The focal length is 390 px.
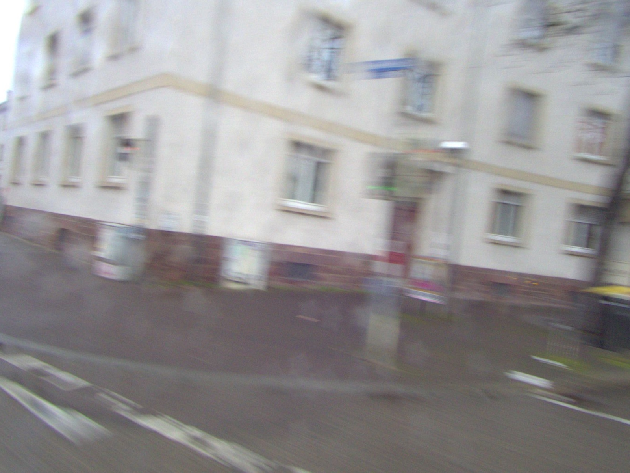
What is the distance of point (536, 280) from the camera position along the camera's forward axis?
12345mm

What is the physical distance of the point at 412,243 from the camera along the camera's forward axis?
11844 millimetres

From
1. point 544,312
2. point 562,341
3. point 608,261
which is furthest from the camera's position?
point 544,312

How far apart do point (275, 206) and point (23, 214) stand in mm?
9991

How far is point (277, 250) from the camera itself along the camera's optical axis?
30.4 ft

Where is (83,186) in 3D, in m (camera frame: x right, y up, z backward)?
(-6.06, 1.25, -10.39)

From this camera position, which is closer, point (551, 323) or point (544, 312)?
point (551, 323)

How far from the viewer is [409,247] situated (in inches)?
464

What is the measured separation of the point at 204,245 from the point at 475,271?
26.2 feet

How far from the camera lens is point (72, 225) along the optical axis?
34.7 feet

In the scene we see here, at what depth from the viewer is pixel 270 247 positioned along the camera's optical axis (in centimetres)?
919

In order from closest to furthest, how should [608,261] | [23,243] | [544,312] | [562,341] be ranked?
[562,341] < [608,261] < [544,312] < [23,243]

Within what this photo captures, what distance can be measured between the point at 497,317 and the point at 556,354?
2617 mm

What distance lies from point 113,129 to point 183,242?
3.75 metres

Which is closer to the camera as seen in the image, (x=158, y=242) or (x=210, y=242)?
(x=158, y=242)

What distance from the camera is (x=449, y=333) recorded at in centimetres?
726

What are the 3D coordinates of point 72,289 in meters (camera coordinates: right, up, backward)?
(-4.35, -0.92, -7.08)

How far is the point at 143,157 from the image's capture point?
8331 millimetres

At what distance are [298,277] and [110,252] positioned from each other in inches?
164

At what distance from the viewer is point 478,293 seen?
11.7 m

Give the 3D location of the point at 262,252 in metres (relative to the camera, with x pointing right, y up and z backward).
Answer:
(-1.18, -0.35, -8.72)

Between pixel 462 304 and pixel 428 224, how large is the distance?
99.5 inches
